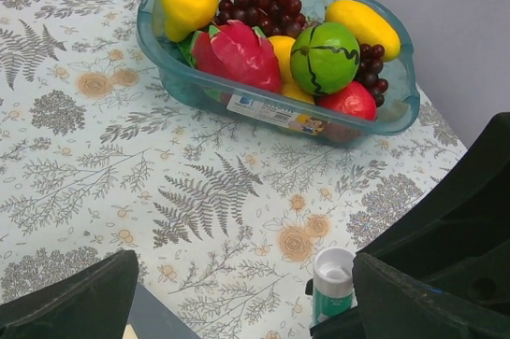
Operator: How much farther forward along the gripper's axis is the small green white-topped glue tube than the fingertips (centimeters)?
Robot: Approx. 0.6 cm
Operator: Within 3 cm, is the end effector aimed at the small green white-topped glue tube? True or false?
Robot: False
